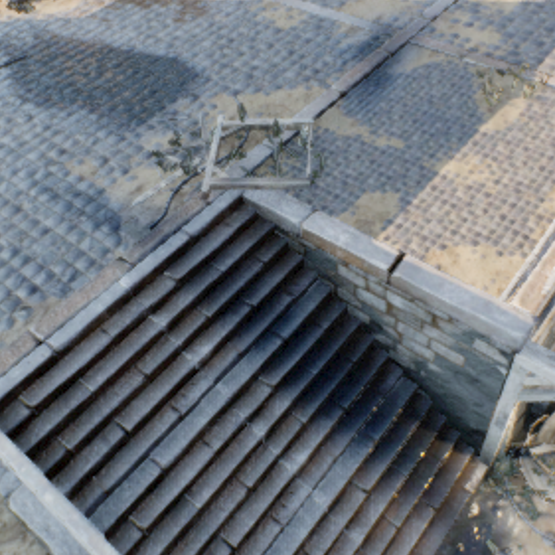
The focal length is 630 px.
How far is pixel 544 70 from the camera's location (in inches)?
405

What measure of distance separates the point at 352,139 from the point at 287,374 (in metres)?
3.68

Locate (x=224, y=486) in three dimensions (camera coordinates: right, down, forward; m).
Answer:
(-0.66, 2.54, 7.88)

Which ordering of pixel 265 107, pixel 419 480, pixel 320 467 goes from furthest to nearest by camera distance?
pixel 265 107
pixel 419 480
pixel 320 467

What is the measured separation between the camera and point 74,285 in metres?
7.97

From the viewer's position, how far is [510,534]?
8.92m

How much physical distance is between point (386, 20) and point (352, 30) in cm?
71

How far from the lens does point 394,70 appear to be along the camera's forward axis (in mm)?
10670

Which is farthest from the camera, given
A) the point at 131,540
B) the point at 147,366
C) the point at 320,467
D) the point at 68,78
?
the point at 68,78

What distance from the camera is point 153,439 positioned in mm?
7551

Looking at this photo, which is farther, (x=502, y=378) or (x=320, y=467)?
(x=320, y=467)

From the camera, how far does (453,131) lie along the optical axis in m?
9.48

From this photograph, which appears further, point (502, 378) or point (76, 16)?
point (76, 16)

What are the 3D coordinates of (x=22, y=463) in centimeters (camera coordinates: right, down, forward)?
(-209, 150, 521)

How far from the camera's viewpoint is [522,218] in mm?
8231

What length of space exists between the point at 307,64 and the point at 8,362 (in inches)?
276

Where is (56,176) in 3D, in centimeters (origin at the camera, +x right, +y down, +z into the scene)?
(-336, -154, 941)

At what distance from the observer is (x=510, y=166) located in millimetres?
8878

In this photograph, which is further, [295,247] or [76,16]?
[76,16]

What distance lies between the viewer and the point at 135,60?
37.6 ft

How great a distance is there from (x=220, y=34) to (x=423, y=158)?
5.13 m

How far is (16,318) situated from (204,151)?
12.2 ft

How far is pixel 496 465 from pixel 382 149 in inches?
189
